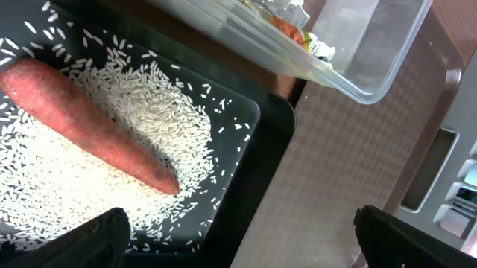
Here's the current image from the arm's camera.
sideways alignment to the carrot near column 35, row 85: 10.6 centimetres to the left
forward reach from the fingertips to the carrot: 5.2 centimetres
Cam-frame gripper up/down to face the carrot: Up
